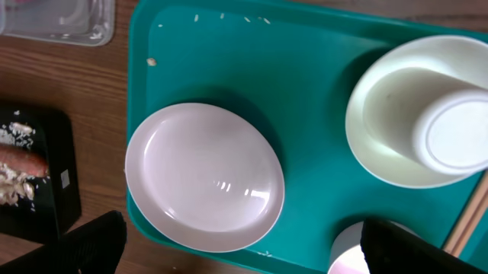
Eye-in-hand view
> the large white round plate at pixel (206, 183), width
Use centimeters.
18.5
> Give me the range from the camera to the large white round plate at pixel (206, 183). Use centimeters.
29.6
